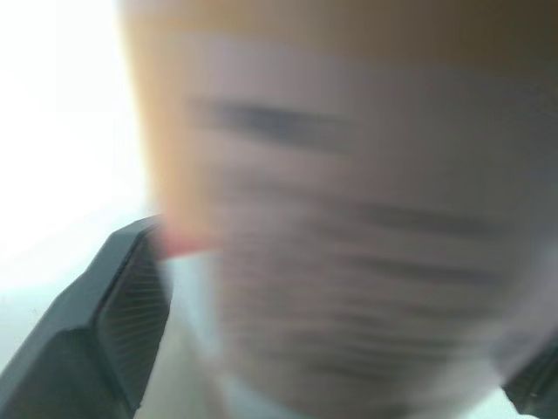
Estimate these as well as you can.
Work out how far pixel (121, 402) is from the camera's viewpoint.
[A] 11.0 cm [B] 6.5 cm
[B] 6.5 cm
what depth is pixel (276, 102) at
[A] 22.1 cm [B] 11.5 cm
[B] 11.5 cm
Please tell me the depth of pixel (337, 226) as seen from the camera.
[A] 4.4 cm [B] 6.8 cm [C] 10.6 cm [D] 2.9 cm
[C] 10.6 cm
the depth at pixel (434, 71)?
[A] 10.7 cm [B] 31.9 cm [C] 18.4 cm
[A] 10.7 cm
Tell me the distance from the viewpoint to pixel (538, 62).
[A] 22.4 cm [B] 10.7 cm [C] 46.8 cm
[B] 10.7 cm
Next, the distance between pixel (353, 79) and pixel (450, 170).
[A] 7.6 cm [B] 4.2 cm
[B] 4.2 cm
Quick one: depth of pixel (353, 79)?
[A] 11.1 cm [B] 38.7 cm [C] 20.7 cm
[A] 11.1 cm
